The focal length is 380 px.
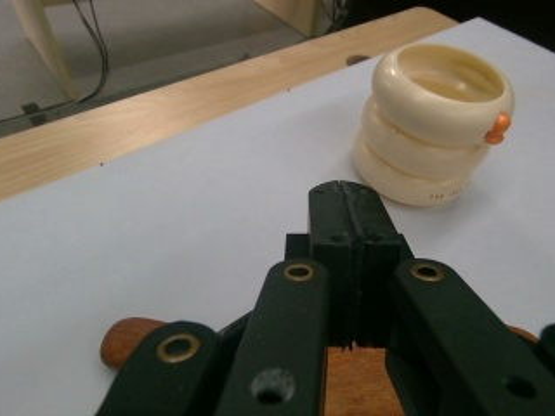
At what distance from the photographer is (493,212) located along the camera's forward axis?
308 mm

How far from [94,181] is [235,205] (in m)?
0.11

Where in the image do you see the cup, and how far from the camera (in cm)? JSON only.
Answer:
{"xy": [430, 122], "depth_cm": 24.2}

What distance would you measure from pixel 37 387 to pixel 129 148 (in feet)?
0.68

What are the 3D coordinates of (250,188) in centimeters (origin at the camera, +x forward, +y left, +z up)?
(30.8, 2.1, 1.6)

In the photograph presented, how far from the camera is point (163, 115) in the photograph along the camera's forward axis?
387 millimetres

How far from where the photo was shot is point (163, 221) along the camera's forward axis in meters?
0.28

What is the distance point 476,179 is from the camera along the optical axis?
13.10 inches

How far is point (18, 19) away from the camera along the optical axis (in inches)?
72.74

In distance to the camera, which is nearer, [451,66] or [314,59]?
[451,66]

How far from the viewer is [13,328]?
8.89 inches

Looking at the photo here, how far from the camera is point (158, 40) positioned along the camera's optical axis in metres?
1.86

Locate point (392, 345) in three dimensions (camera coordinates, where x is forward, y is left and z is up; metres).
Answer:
(0.081, -0.026, -0.030)

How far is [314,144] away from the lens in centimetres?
34.8

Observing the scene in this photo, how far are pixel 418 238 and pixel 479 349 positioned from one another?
9.68 inches

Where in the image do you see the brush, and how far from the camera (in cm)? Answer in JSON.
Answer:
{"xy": [358, 383], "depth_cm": 21.3}

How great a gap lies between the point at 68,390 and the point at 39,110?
1.54 metres

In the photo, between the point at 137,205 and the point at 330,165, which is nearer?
the point at 137,205

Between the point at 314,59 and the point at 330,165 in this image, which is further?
the point at 314,59
